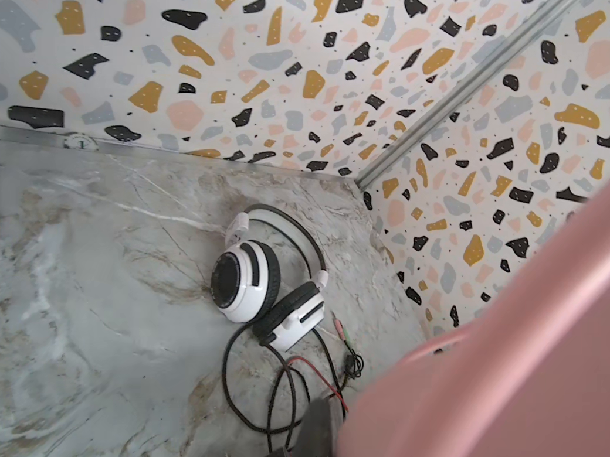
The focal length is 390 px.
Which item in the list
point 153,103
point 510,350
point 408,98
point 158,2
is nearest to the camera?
point 510,350

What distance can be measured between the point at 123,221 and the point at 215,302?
152 mm

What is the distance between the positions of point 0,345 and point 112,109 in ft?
0.97

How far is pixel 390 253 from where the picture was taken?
962 millimetres

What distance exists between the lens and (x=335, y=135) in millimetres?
807

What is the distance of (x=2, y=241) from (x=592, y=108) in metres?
0.88

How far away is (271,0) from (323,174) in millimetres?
456

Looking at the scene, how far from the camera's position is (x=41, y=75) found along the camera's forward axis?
48.7cm

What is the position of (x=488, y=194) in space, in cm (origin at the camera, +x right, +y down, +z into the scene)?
(38.9, -6.7, 78.9)

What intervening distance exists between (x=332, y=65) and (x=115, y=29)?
0.31 metres

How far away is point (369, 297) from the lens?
767 mm

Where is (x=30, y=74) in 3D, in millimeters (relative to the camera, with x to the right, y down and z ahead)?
(-308, -167, 481)

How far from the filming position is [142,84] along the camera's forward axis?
1.784ft

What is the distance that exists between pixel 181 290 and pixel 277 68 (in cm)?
32.8

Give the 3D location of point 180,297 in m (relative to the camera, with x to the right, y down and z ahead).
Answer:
(-0.154, 0.081, 0.533)

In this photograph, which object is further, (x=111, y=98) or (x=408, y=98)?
(x=408, y=98)

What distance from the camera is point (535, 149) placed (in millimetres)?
722

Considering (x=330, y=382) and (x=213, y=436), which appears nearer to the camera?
(x=213, y=436)

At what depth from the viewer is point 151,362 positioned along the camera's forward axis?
476mm

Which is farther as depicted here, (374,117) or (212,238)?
(374,117)

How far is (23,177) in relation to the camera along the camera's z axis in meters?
0.49

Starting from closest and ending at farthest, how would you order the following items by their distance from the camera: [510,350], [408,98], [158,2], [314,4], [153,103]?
[510,350] → [158,2] → [314,4] → [153,103] → [408,98]

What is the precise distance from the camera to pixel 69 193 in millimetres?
513
